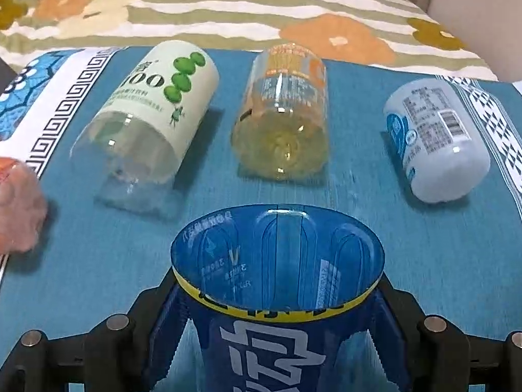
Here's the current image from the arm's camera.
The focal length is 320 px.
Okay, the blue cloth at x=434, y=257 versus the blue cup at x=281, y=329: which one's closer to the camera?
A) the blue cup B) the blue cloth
A

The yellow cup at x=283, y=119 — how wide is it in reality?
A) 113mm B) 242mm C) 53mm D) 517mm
C

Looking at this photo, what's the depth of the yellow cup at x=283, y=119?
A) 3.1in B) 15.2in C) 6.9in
C

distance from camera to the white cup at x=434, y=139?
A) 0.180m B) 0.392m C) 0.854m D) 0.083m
A

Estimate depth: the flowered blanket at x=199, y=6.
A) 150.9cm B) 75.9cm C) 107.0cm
B

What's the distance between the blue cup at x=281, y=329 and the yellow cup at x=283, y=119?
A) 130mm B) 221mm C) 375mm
A

